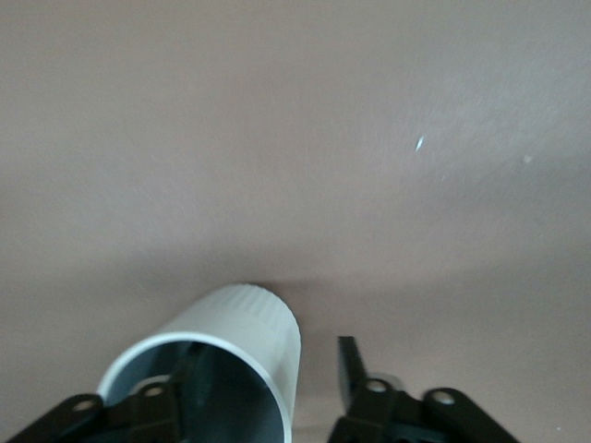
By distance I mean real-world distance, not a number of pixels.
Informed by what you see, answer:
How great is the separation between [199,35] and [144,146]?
7.8cm

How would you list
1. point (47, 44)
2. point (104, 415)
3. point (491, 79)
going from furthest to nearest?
point (47, 44)
point (491, 79)
point (104, 415)

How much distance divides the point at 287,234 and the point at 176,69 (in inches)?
4.95

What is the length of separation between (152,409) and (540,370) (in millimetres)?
226

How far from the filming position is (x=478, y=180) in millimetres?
213

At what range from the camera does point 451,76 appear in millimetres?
210

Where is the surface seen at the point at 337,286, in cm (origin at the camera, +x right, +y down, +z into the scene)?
(2.5, 4.0, 22.4)

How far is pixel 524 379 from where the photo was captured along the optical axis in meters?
0.218

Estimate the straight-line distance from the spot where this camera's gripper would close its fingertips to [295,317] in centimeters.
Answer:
6.4

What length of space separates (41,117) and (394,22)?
23.5 centimetres

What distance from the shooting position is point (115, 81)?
229mm

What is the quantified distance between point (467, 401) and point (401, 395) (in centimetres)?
2.0

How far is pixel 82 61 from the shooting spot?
0.754 feet

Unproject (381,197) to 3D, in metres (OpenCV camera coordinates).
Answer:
(0.051, -0.015, 0.218)

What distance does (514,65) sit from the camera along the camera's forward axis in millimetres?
207

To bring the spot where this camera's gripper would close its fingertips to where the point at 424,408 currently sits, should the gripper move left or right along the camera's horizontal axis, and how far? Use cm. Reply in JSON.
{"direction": "right", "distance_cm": 4.9}

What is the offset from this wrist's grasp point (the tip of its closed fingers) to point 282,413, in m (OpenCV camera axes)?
(0.005, 0.012, -0.029)

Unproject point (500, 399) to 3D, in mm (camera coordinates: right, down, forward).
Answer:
(126, 110, 220)

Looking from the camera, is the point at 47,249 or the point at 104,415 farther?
the point at 47,249

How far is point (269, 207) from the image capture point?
225 millimetres

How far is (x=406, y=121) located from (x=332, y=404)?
18.4cm

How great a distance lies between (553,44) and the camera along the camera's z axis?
0.670ft

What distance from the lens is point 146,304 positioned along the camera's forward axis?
9.33 inches

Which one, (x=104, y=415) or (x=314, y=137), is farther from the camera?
(x=314, y=137)

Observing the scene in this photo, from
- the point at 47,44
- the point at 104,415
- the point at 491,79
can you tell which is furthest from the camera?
the point at 47,44

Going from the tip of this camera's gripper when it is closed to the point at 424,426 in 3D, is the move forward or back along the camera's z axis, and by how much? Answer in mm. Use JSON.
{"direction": "back", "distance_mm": 63}
